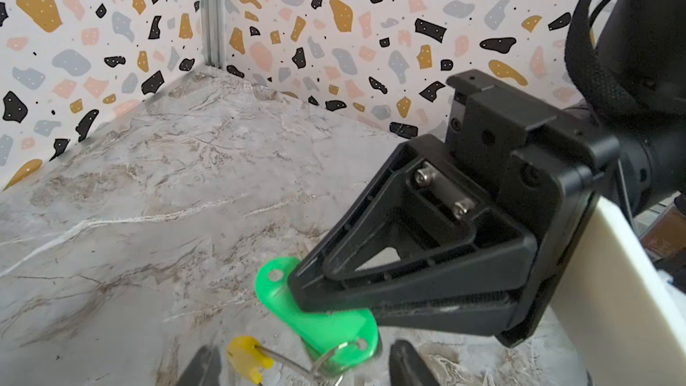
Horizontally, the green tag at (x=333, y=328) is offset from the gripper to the right.
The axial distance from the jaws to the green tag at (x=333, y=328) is 2.6 centimetres.
